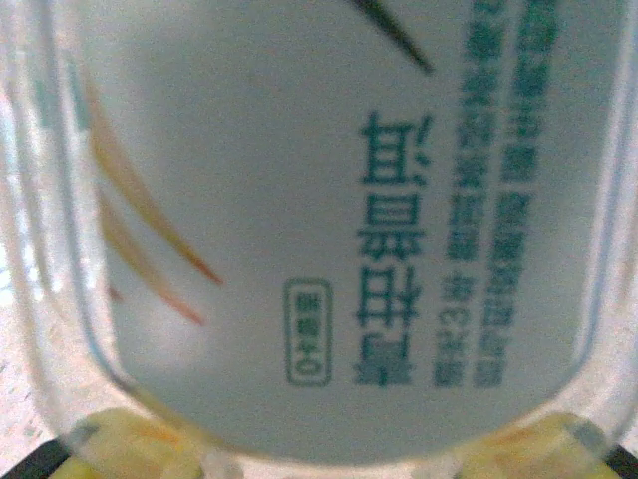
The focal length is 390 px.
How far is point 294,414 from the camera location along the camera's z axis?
6.8cm

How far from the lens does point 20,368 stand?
129 mm

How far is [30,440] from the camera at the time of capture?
136 mm
